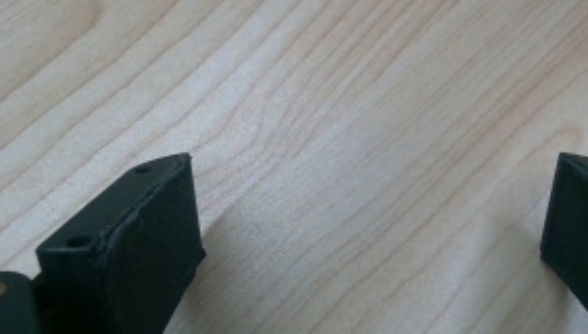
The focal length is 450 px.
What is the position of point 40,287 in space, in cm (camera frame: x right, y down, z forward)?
(-3.9, 1.9, 7.4)

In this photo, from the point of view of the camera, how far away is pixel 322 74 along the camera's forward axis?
14.6cm

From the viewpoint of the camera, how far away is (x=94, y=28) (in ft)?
0.520

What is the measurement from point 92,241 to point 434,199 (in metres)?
0.088

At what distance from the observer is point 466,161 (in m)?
0.129

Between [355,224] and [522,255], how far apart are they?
46 millimetres

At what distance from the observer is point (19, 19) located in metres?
0.162

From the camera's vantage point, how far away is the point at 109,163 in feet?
0.450

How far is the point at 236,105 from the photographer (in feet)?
0.468

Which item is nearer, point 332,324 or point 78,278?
point 78,278

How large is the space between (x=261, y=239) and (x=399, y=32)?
82 mm

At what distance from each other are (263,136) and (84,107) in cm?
5.5

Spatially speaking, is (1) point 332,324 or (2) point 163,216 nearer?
(2) point 163,216

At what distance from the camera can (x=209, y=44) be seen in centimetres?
15.3

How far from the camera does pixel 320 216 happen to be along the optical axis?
4.94 inches

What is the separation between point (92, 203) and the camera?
0.085m

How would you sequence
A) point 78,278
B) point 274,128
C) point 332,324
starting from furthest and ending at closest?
1. point 274,128
2. point 332,324
3. point 78,278

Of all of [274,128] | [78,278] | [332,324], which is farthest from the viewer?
[274,128]

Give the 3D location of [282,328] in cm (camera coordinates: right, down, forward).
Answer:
(-0.3, 4.1, 11.3)

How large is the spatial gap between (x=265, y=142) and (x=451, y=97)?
0.059 meters

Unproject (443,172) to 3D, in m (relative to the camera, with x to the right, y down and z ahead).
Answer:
(0.044, 0.001, 0.128)

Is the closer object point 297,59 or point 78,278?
point 78,278

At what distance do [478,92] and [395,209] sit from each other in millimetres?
49
